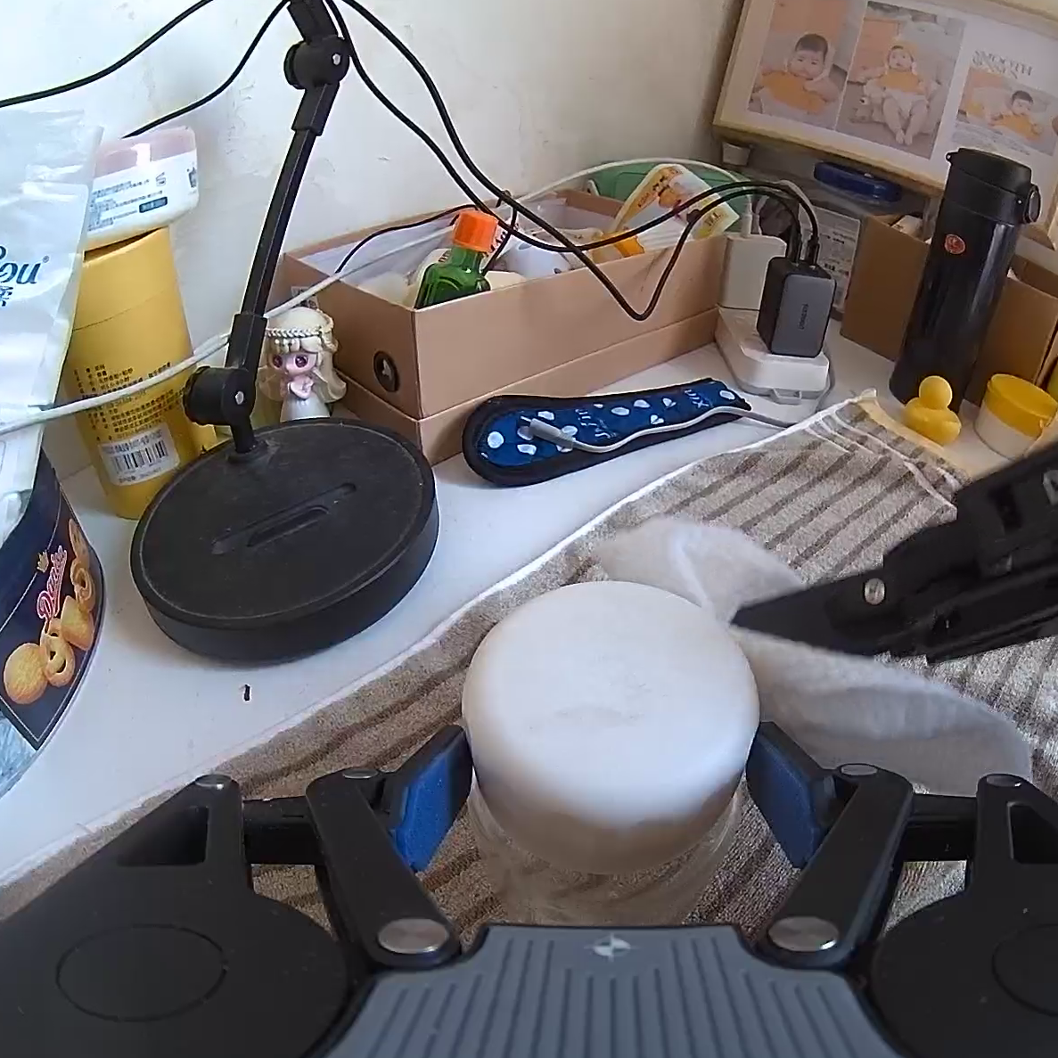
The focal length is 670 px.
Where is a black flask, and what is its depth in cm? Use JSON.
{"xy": [989, 200], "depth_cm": 34.5}
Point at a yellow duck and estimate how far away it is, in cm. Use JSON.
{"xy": [930, 413], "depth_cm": 43.1}
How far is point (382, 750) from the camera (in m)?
0.23
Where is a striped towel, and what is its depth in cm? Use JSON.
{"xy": [836, 489], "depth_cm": 37.6}
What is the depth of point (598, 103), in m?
0.50
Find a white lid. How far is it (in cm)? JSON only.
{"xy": [608, 702], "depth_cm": 12.0}
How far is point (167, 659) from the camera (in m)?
0.26
